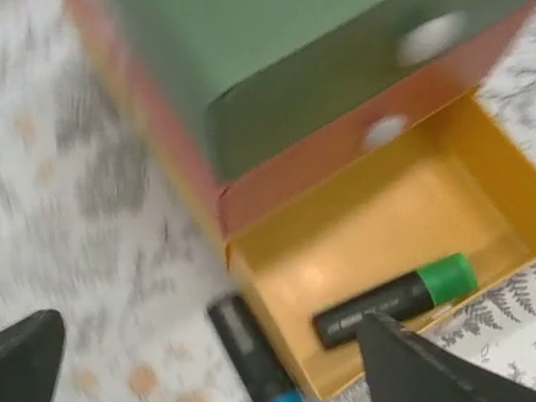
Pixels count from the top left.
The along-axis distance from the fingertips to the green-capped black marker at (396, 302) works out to 0.122 metres.
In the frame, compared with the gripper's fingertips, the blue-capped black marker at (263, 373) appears lower.
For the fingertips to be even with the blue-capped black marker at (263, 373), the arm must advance 0.085 metres.
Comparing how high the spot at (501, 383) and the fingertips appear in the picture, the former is lower.
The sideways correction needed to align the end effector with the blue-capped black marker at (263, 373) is 0.030 metres to the right.
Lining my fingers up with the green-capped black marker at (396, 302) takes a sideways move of 0.114 metres to the right.
